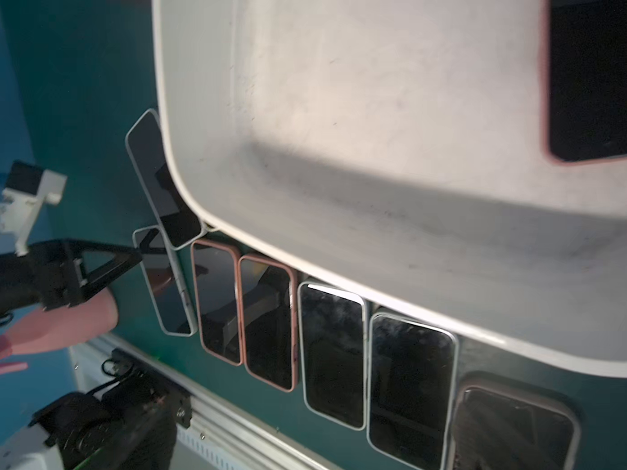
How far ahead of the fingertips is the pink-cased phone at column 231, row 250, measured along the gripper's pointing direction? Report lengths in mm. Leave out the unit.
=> 249
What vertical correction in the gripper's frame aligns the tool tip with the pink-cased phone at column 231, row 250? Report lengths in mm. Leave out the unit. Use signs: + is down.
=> 60
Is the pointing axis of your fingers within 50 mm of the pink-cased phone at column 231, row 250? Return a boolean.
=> false
